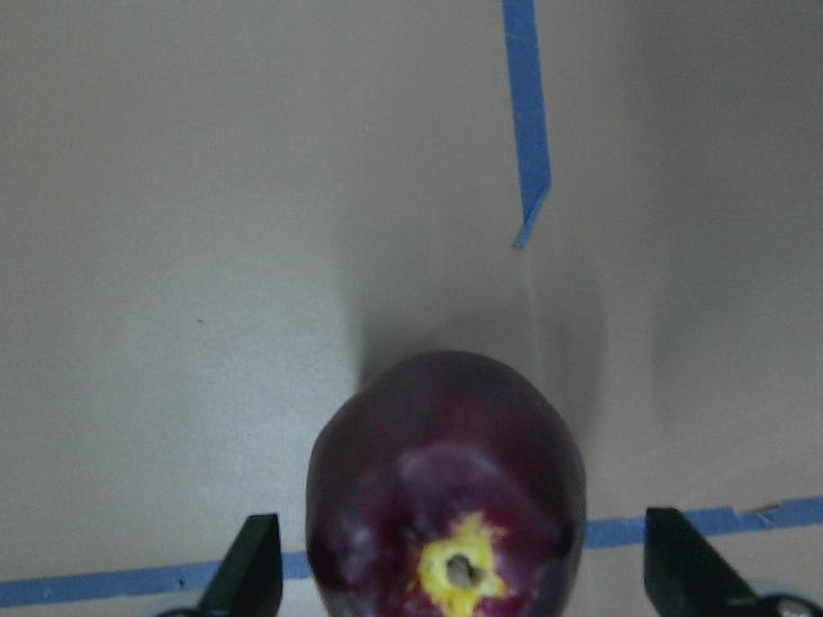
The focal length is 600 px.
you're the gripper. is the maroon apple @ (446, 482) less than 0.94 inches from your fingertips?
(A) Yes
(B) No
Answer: (B)
